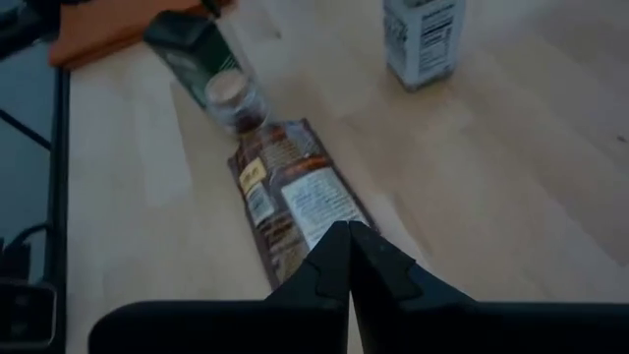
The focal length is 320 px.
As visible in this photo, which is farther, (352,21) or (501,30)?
(352,21)

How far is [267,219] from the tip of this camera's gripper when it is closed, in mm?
115

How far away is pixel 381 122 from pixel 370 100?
2.4 centimetres

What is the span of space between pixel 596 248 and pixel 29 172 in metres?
0.466

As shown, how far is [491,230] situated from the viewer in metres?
0.192

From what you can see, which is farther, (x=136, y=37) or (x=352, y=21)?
(x=136, y=37)

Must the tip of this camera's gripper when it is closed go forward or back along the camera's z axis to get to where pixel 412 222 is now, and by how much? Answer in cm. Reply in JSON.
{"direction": "forward", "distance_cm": 9.7}

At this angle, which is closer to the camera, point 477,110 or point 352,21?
point 477,110

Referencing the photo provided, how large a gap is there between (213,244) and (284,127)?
9.9 centimetres

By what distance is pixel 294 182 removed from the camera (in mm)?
219

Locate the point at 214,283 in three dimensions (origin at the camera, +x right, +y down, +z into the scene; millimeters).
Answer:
(-69, 72, 217)

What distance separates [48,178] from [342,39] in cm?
31.3

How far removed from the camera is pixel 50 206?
28.7 cm

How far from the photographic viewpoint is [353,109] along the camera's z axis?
260 mm

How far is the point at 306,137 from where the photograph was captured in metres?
0.234

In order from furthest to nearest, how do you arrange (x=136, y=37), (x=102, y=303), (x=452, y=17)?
1. (x=136, y=37)
2. (x=102, y=303)
3. (x=452, y=17)

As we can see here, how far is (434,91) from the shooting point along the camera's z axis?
24.9 cm

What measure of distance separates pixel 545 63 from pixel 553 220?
127mm

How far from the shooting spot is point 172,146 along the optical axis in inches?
11.33

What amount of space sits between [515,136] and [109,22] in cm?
46.2

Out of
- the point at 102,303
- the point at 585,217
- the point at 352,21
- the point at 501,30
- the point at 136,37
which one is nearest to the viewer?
the point at 585,217

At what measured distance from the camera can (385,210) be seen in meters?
0.213

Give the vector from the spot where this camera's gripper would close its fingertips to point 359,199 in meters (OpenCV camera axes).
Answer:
(0.019, -0.004, 0.113)

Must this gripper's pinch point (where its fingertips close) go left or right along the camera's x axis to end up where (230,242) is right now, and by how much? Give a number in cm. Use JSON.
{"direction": "left", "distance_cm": 7.2}

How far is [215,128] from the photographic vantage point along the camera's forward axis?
0.286 metres

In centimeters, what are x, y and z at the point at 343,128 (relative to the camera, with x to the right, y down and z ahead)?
(2.2, -4.0, 25.3)

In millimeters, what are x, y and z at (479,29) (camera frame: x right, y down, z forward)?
(138, -126, 268)
